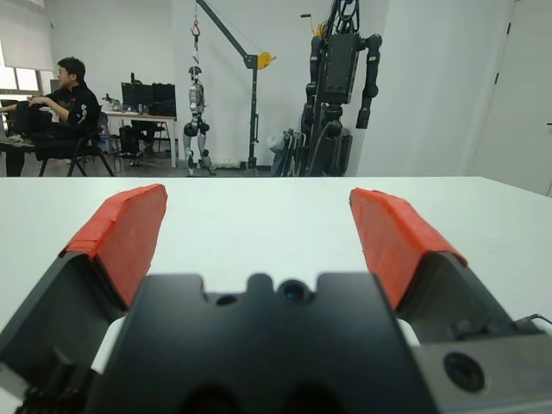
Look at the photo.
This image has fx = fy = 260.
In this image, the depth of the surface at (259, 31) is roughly 2.68 metres.
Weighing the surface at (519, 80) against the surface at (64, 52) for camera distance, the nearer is the surface at (519, 80).
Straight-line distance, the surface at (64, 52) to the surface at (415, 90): 4.22 metres.
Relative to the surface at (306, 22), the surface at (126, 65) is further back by 0.78 metres.
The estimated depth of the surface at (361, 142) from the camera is 2.42 metres.
